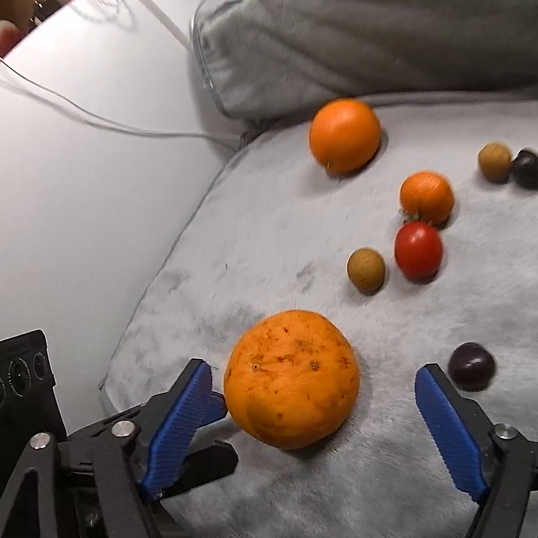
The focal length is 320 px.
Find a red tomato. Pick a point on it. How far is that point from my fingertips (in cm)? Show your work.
Where the fingertips would meet: at (312, 369), depth ≈ 12.9 cm
Red tomato: at (419, 249), depth ≈ 17.0 cm
Ahead = object depth − fingertip depth = 17.0 − 12.9 = 4.1 cm
Right of the fingertips ≈ 6.1 cm
Down from the fingertips ≈ -5.5 cm
Straight-line distance = √(ahead² + right² + down²) = √(4.1² + 6.1² + (-5.5)²) = 9.2 cm
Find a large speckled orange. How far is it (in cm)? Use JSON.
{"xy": [291, 371], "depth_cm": 13.6}
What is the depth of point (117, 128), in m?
0.322
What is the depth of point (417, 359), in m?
0.158
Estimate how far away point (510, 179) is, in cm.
18.0
